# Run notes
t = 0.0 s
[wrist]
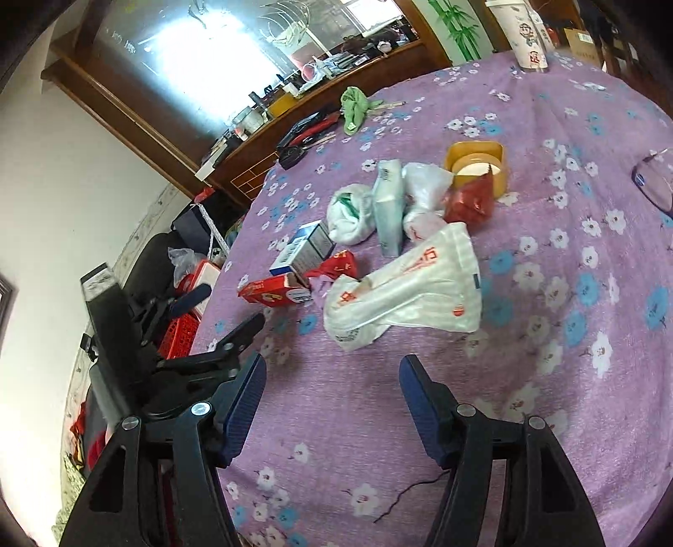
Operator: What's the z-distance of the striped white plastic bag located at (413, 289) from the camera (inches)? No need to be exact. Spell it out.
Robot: six inches
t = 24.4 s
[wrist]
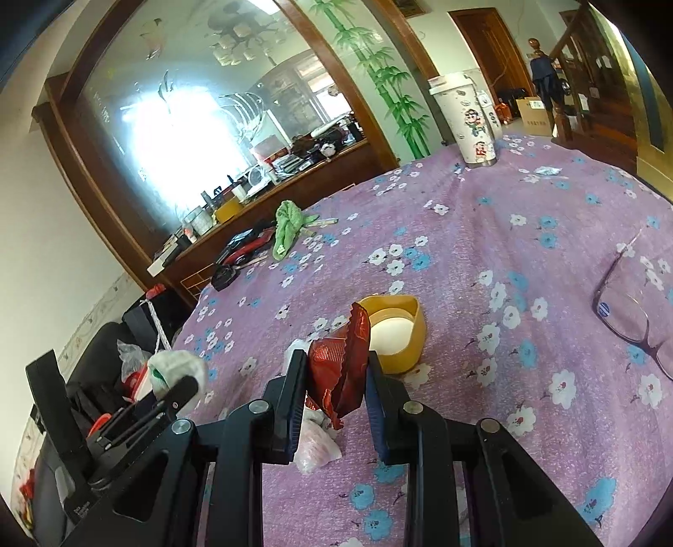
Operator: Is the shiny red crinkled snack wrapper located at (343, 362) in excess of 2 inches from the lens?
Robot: yes
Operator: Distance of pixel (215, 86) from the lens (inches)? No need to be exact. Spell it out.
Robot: twenty-seven inches
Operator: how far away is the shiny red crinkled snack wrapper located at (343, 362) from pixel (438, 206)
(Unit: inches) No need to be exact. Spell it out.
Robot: thirteen inches
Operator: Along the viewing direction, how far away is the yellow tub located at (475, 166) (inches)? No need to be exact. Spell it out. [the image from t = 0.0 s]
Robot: nine inches
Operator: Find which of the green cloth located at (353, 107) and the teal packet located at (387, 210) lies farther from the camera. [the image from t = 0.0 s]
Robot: the green cloth
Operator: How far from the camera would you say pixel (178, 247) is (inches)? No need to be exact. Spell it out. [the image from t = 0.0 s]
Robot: forty-eight inches
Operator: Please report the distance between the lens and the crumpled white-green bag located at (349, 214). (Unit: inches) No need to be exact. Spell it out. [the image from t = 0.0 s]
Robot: ten inches
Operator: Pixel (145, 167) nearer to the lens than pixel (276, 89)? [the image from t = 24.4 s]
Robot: no
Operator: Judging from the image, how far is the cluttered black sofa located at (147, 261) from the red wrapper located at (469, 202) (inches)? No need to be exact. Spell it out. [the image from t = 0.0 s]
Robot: fifty-nine inches
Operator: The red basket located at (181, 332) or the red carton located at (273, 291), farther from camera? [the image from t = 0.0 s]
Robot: the red basket
